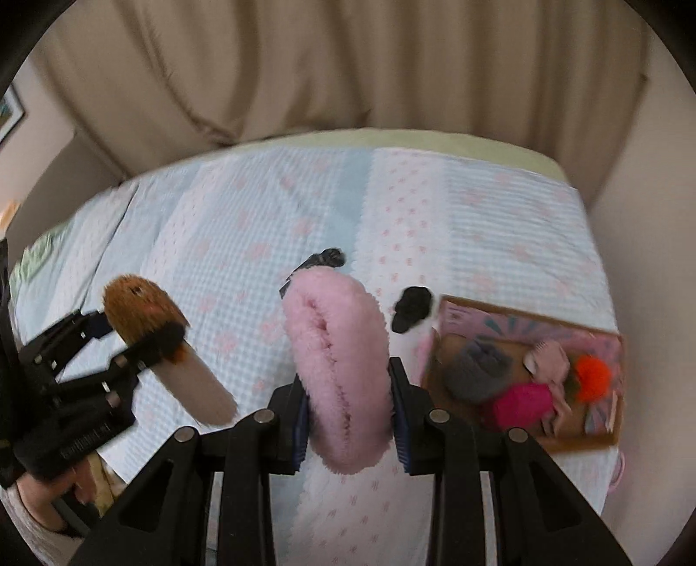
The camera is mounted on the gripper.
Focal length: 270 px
The black sock at (411, 306) — depth?
36.2cm
For this image, determine the depth of the surface at (338, 379).
8.5cm
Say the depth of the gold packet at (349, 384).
I can't spot any gold packet.
How far do you reckon the surface at (307, 475) is from the surface at (226, 161)?
80.6cm
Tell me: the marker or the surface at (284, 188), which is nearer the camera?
This image doesn't seem to have a marker in it.
Do you see a pink fluffy slipper anywhere?
yes
